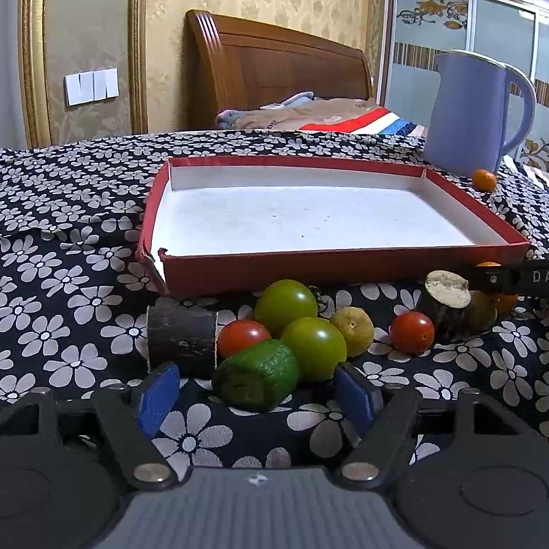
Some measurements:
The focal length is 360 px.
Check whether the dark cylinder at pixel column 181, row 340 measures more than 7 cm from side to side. no
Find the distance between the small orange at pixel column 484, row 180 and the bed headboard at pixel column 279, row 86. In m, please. 1.250 m
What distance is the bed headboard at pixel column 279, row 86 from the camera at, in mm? 1441 mm
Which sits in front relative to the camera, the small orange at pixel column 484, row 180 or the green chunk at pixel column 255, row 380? the green chunk
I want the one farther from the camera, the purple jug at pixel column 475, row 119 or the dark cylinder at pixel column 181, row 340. the purple jug
